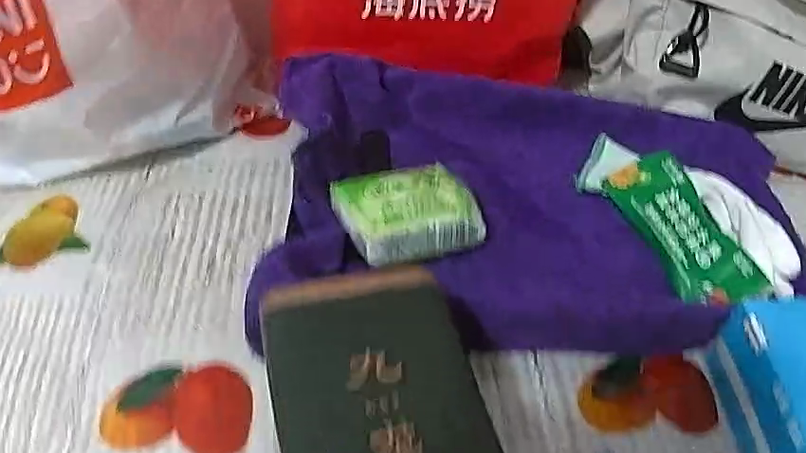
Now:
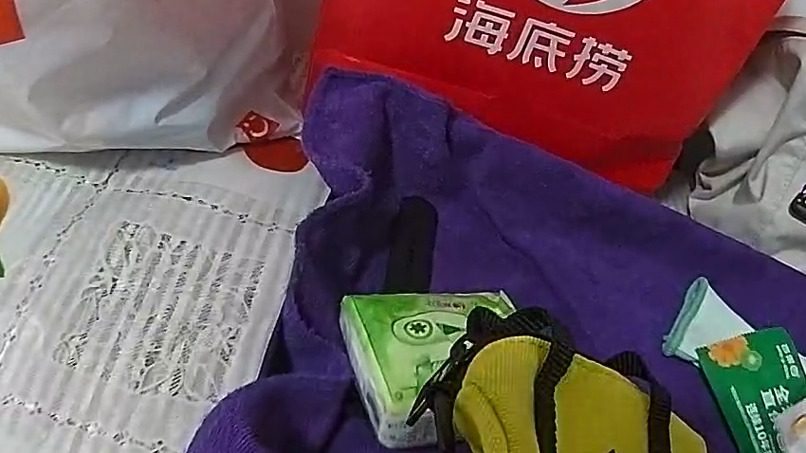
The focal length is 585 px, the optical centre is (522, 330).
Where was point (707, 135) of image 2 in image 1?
[581, 31]
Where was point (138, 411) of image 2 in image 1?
[208, 300]
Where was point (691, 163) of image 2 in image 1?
[580, 57]
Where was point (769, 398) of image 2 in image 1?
[662, 200]
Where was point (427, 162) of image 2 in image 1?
[372, 103]
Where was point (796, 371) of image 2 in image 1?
[681, 177]
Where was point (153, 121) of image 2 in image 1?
[174, 123]
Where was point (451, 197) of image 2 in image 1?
[400, 126]
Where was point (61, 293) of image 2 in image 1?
[136, 247]
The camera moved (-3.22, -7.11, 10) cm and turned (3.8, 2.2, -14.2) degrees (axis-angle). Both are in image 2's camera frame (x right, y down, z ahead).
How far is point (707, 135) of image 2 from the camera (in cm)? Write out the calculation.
In image 1: (581, 31)
Lens distortion: too large to triangulate
Depth by eye ≈ 34.8 cm
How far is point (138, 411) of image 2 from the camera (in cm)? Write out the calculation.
In image 1: (208, 300)
Lens distortion: too large to triangulate
Depth by eye ≈ 18.0 cm
